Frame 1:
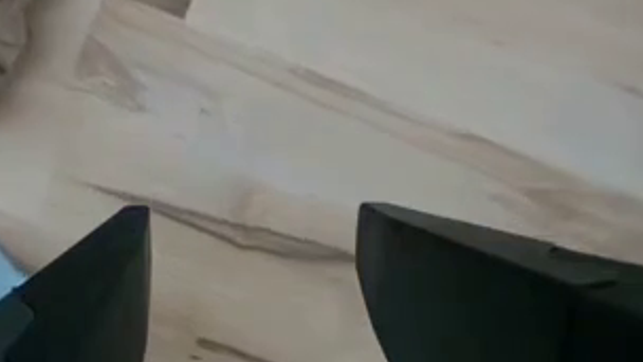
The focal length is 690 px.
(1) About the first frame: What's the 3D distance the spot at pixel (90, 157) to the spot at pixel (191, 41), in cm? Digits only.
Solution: 5.7
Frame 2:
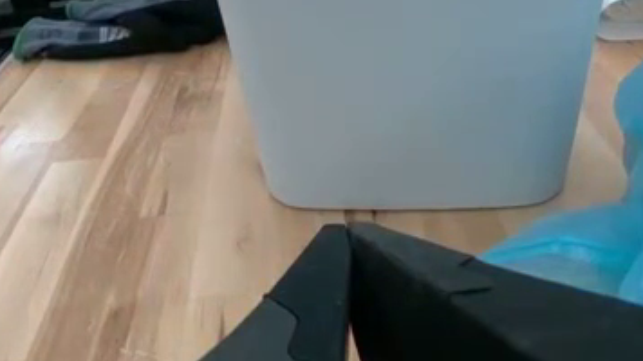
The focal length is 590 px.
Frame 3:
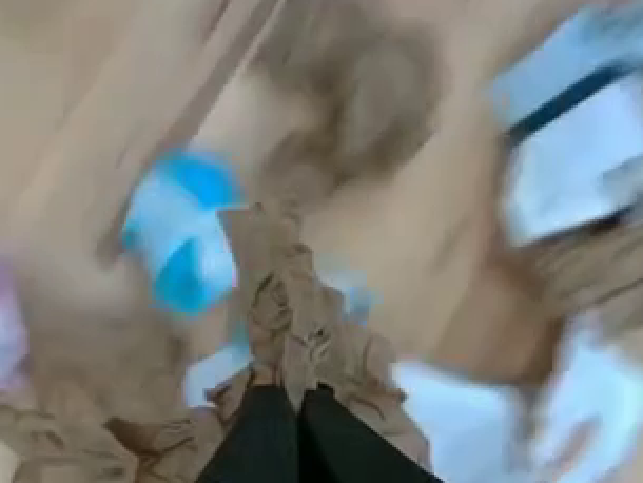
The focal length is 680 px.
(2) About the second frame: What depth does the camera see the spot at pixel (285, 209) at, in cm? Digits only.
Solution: 37.3
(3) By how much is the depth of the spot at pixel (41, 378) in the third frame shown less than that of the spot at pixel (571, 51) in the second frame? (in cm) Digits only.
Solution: 5.5
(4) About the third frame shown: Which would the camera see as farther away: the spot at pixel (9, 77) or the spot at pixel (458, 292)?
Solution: spot at pixel (458, 292)
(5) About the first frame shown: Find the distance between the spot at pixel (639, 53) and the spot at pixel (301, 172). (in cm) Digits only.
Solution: 13.9
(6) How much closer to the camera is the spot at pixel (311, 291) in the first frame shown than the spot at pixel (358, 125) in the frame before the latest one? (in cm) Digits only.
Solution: 7.3
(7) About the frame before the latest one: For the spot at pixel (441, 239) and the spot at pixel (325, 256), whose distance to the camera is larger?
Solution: spot at pixel (441, 239)
